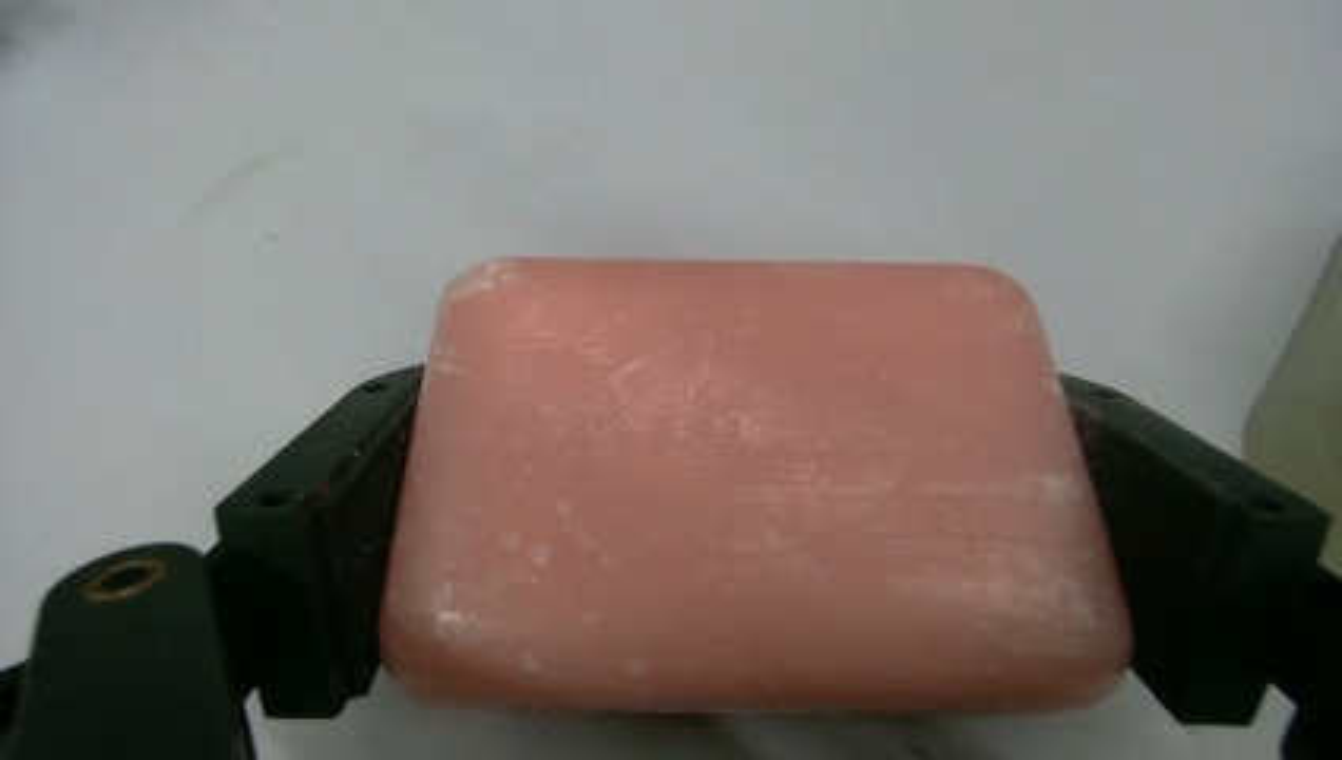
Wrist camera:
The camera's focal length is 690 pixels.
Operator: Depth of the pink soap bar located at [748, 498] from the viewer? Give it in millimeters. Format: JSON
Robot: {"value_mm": 67}
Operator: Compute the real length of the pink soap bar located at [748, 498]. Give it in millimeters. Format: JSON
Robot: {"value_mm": 70}
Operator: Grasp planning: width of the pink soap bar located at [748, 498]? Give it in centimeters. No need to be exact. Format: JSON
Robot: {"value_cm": 5}
